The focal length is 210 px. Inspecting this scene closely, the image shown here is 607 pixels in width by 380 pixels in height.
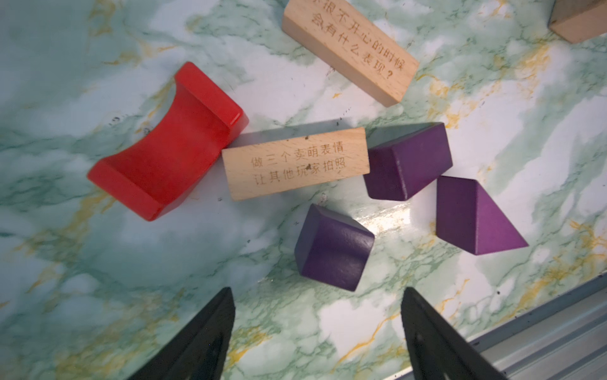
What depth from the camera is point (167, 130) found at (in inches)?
3.93

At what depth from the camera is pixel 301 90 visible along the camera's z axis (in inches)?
4.87

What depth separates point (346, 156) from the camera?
118 millimetres

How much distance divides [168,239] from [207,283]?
3.2cm

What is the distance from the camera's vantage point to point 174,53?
109 millimetres

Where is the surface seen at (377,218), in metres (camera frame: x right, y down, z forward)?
(0.042, 0.025, 0.140)

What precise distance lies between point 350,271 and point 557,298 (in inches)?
8.17

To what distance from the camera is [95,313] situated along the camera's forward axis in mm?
112

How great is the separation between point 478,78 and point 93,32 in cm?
22.5

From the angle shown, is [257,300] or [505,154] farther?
[505,154]

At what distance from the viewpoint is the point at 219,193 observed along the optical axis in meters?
0.120

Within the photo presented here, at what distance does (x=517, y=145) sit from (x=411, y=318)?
0.507 ft

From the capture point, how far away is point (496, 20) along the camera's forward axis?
0.147m

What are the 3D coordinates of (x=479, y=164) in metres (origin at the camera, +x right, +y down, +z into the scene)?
(0.120, -0.009, 0.154)

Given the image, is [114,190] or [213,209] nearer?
[114,190]

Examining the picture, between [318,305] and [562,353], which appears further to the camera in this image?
[562,353]

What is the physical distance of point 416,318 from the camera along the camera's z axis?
8.2 cm

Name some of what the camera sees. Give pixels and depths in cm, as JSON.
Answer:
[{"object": "tan engraved wooden block", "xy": [296, 162], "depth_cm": 11.3}, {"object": "purple triangular wedge", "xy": [476, 217], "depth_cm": 12.3}, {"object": "purple cube", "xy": [331, 246], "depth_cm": 11.1}, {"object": "red wooden arch block", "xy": [168, 144], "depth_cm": 9.9}, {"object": "purple rectangular bar", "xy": [407, 160], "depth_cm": 11.9}]
